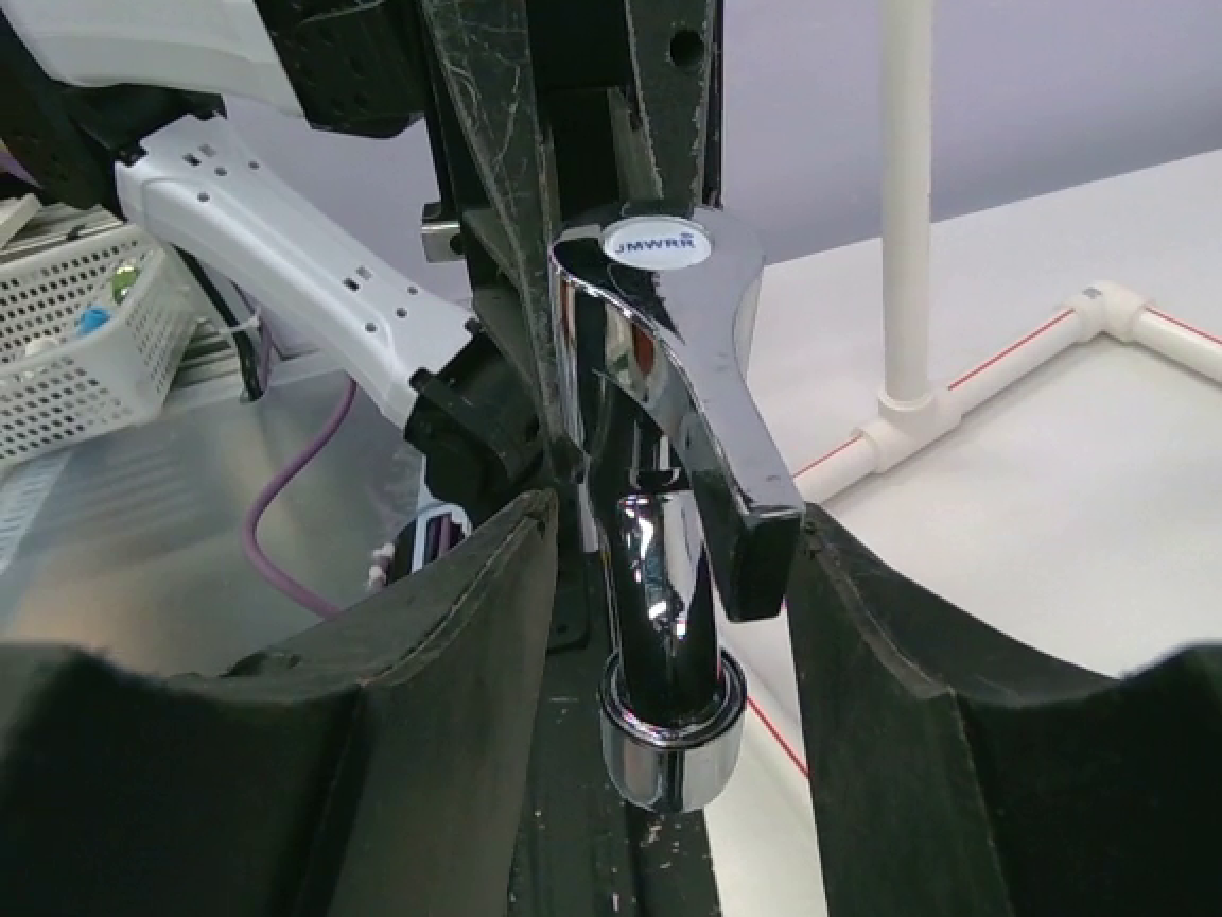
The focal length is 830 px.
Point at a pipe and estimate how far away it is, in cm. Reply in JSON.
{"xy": [917, 149], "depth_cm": 39.1}
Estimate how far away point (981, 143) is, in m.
0.767
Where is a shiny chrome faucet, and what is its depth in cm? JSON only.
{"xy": [705, 523], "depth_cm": 8.5}
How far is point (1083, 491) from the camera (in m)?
0.491
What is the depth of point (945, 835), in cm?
6.2
